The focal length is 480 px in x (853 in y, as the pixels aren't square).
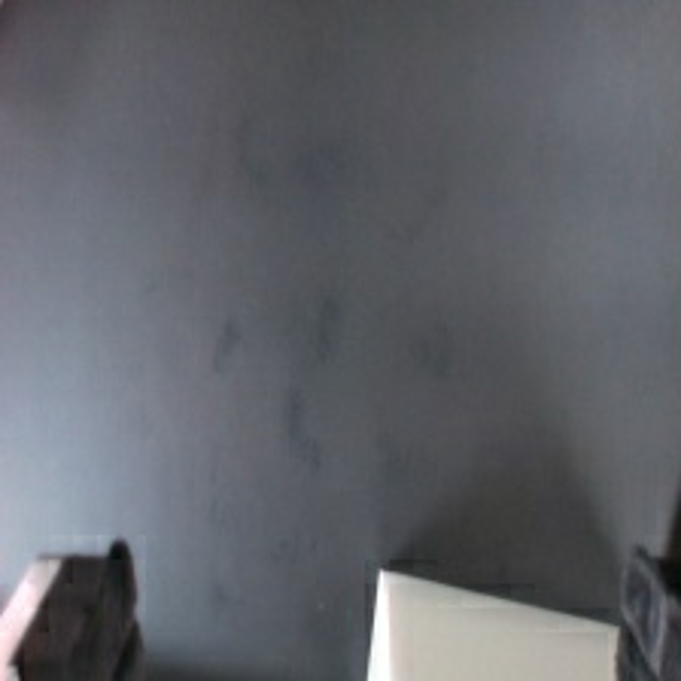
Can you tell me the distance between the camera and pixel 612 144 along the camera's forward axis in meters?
0.172

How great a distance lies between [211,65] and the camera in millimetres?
167

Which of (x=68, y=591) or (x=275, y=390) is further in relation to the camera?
(x=275, y=390)

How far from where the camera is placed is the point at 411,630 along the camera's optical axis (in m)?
0.189

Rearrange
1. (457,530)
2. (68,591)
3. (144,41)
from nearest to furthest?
(68,591), (144,41), (457,530)

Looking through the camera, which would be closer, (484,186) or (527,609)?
(484,186)

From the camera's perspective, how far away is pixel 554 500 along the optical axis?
0.197m

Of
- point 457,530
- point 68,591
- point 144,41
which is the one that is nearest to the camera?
point 68,591

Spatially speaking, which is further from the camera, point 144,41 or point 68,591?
point 144,41

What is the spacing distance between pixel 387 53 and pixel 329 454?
8.9 cm

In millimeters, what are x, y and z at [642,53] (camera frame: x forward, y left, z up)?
(167, -103, 55)

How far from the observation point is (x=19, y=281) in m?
0.181

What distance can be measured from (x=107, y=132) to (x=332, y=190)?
8.1cm

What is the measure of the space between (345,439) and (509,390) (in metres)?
0.066

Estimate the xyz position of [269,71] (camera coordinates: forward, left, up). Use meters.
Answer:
(0.168, 0.027, 0.052)

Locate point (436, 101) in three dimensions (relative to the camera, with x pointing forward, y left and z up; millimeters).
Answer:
(170, -32, 46)

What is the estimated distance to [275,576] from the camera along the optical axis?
0.204 meters

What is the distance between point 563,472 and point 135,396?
172 millimetres

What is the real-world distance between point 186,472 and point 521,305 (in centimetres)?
13.7

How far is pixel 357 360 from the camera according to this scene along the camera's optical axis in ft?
0.613

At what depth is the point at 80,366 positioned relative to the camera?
188mm

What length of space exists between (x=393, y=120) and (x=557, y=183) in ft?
0.201

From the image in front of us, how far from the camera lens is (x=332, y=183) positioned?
0.175 m
